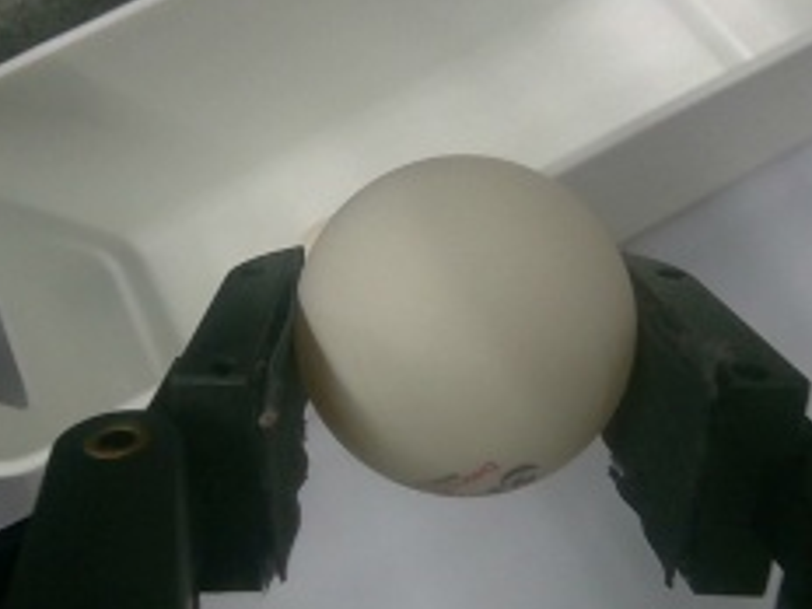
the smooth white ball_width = 4.0 centimeters
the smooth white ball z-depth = 8.1 centimeters
